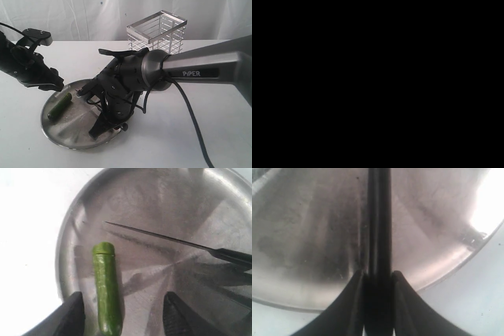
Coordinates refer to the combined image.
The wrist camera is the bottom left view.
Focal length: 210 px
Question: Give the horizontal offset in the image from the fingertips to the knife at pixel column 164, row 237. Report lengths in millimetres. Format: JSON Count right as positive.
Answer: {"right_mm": 50}

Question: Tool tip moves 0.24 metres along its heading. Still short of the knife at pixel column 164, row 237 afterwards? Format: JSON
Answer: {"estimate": false}

